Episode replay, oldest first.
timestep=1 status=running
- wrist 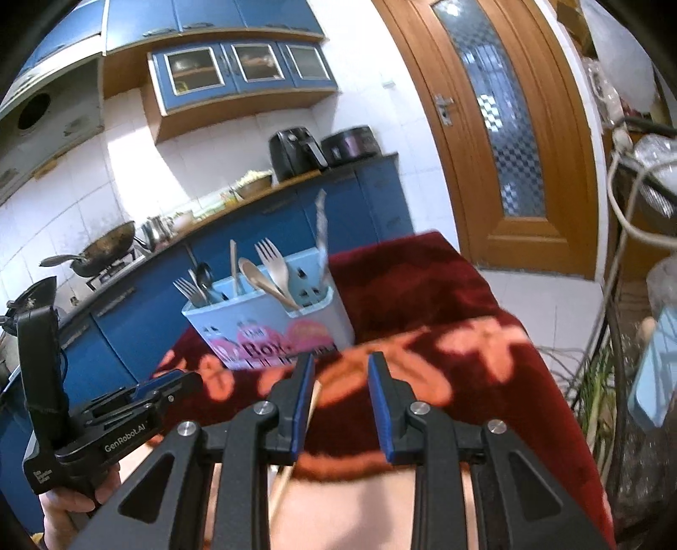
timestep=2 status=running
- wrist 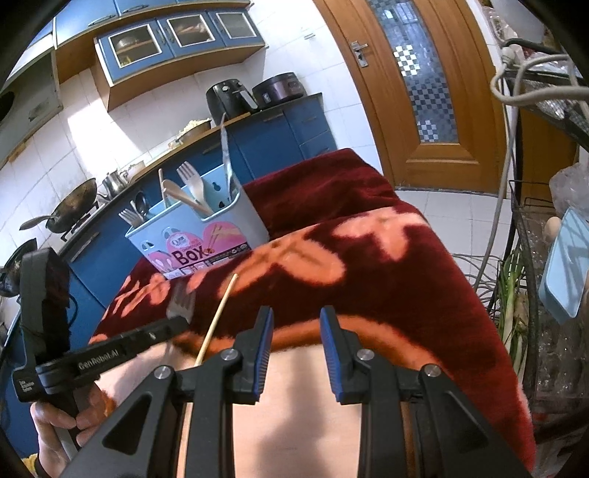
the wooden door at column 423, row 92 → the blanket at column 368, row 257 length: 51.2 in
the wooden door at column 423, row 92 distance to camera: 33.6 in
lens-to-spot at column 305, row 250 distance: 9.0 in
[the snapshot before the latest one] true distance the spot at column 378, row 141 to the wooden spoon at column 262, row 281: 57.7 in
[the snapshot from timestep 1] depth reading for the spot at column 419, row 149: 49.5 in
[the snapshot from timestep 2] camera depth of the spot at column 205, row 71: 43.1 in
